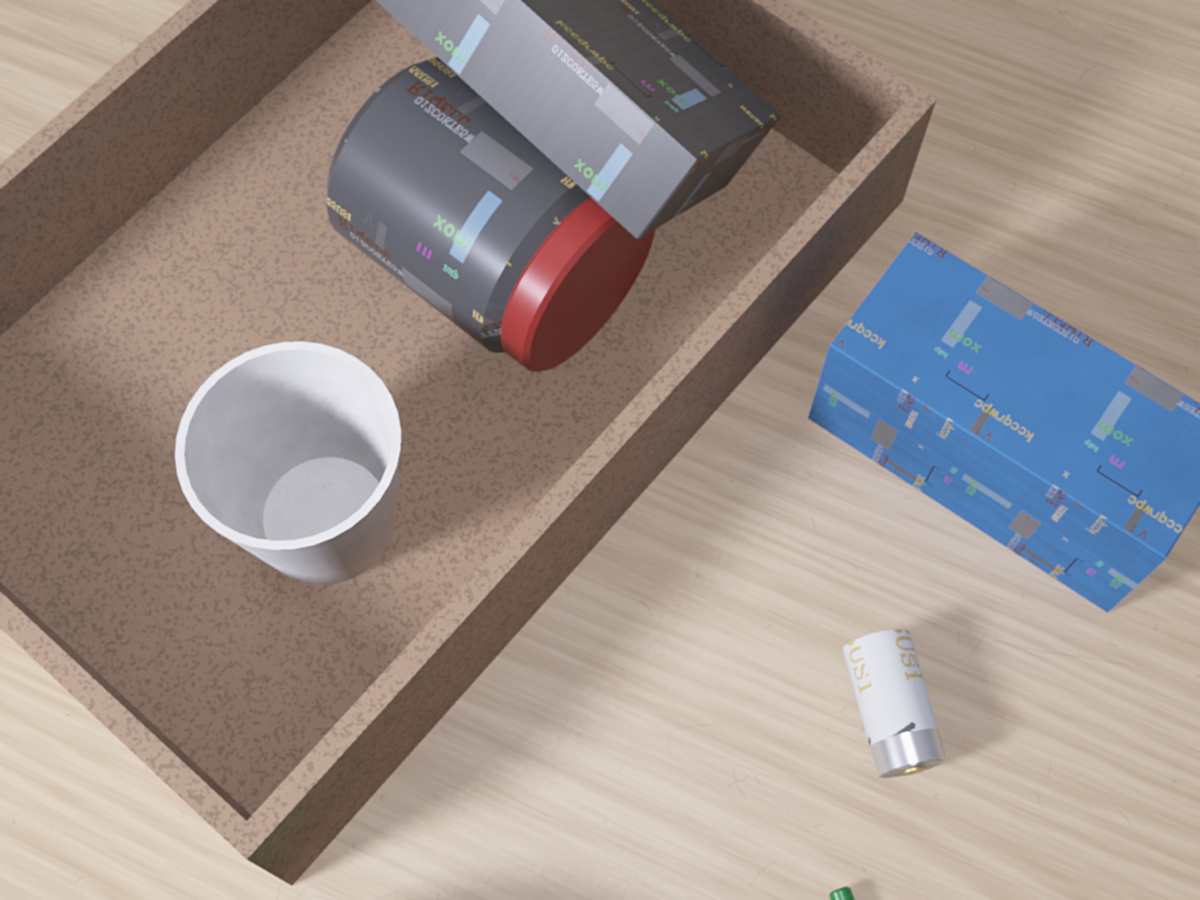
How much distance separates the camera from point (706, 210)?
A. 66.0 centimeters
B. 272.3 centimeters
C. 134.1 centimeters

A.

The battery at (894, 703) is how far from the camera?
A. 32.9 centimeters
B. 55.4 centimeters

B.

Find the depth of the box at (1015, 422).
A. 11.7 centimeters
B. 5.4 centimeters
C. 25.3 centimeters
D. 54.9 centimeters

D.

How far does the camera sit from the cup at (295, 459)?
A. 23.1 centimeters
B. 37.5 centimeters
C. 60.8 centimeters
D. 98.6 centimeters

C.

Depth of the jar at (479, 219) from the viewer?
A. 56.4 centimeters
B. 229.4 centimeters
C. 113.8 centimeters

A.

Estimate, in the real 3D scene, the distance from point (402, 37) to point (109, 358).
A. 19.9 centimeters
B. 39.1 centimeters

A.

